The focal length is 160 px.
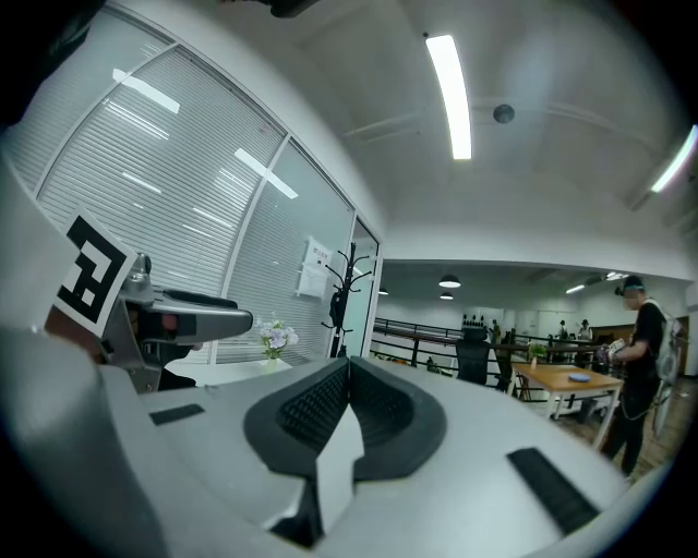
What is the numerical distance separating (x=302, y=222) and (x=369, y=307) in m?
1.633

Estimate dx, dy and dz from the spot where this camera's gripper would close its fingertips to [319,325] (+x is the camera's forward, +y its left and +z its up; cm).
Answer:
(134.1, 26.3, -38.8)

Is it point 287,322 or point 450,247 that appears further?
point 450,247

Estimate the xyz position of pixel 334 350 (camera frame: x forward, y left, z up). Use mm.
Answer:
(1201, 111, -567)

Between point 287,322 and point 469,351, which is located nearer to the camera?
point 287,322

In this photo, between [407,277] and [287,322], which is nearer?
[287,322]

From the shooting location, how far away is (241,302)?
860 millimetres

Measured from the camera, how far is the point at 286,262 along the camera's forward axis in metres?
1.121

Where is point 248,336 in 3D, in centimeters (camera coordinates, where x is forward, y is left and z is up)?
(89.4, 62.2, -36.8)

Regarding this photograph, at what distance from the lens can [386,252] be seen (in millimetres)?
2699

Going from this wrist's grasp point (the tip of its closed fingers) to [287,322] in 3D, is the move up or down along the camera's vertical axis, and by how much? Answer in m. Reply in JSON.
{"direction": "down", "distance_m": 0.281}

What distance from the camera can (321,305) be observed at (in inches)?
57.50

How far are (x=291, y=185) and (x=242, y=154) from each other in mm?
411

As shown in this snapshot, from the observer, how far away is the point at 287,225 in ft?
3.625

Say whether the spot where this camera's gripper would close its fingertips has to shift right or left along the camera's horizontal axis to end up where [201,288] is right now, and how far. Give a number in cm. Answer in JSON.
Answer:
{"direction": "left", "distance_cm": 73.9}

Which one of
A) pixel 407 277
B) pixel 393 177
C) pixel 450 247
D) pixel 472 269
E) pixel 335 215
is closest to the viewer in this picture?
pixel 335 215

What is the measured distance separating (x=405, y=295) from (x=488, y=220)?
456.7cm

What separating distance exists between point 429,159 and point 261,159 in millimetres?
2449

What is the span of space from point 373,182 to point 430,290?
4965 millimetres

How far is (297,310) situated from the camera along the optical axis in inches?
48.22

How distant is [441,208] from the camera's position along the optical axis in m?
2.402

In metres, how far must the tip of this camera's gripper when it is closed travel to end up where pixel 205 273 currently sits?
0.929

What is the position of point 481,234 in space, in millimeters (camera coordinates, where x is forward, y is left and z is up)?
(2005, -1961, 622)

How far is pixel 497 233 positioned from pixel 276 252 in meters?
2.832

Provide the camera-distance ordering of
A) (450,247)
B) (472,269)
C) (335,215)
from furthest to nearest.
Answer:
(472,269) > (450,247) > (335,215)

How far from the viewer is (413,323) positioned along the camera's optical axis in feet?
19.779

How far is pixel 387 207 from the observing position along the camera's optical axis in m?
2.749
